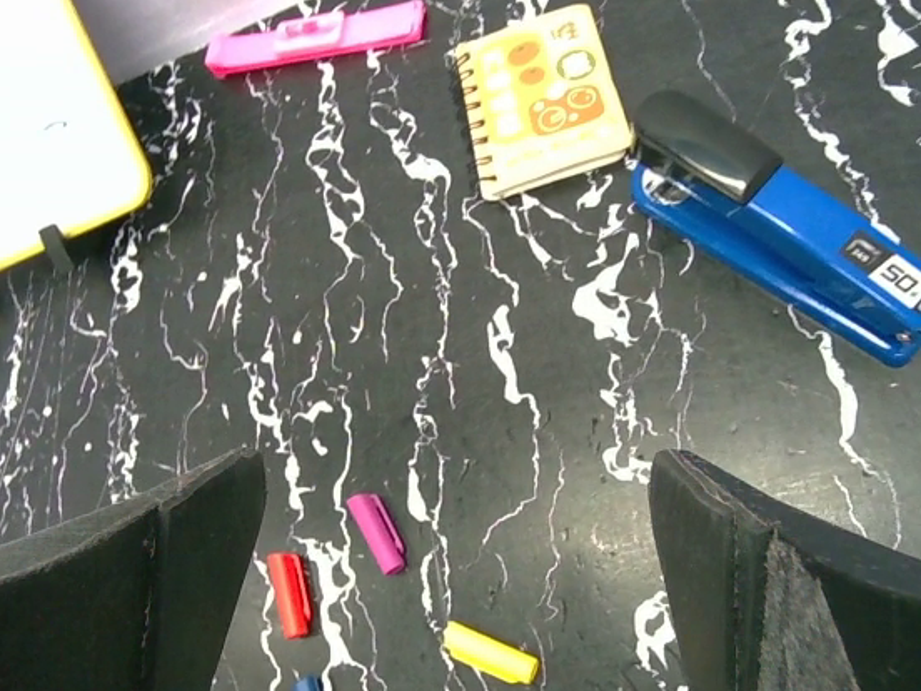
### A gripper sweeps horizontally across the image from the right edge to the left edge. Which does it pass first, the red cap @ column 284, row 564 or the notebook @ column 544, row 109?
the notebook

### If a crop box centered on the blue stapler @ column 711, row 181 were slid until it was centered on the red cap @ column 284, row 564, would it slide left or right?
left

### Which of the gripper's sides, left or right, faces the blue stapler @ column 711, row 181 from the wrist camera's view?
right

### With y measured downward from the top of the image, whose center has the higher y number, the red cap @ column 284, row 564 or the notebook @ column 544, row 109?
the red cap

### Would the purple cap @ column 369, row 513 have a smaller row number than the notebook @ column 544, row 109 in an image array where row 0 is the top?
no

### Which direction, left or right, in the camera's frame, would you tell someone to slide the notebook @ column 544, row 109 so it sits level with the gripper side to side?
left

